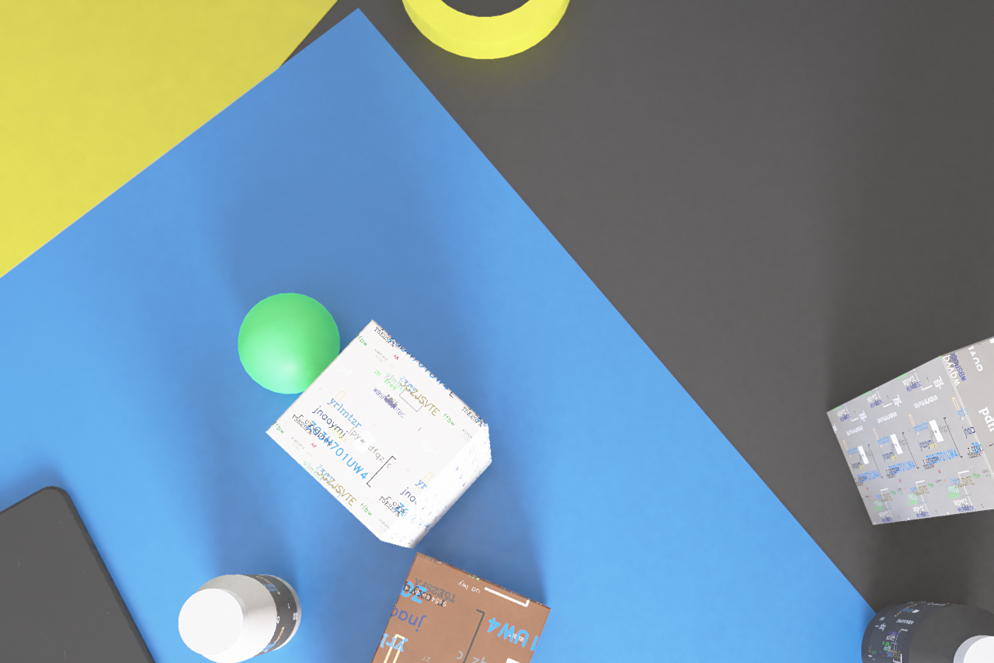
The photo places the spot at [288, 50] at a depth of 1.457 metres.
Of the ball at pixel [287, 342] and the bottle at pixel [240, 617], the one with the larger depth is the ball.
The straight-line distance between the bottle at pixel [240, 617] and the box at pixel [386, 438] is 0.122 metres.
